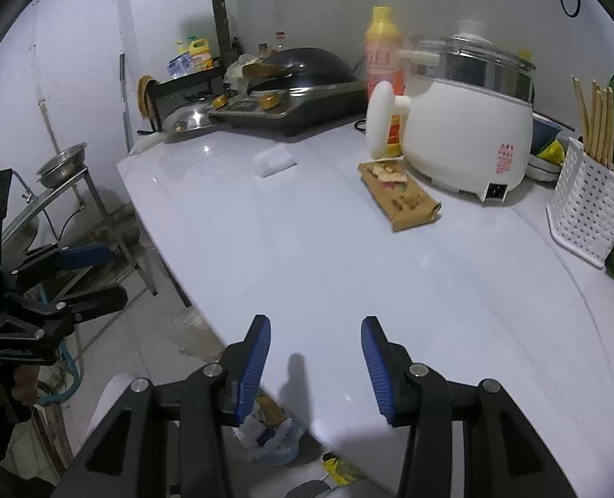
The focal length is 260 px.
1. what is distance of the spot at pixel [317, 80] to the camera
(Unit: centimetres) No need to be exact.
Its depth is about 50 centimetres.
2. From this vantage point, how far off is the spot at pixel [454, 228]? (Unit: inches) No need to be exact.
Close to 9 inches.
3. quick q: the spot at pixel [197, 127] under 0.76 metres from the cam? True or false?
True
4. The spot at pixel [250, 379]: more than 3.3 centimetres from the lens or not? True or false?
True
